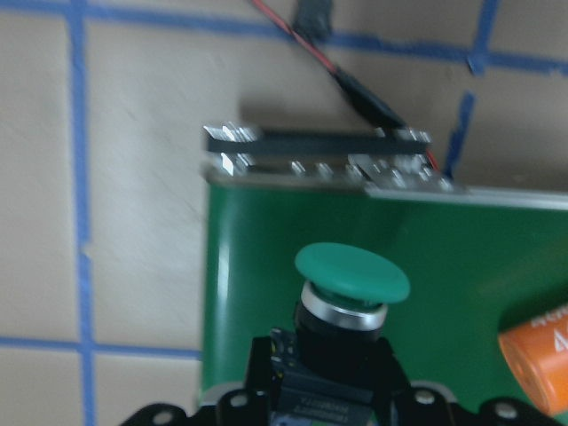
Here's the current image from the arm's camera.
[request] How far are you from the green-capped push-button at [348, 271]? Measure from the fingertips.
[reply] It's 44mm.
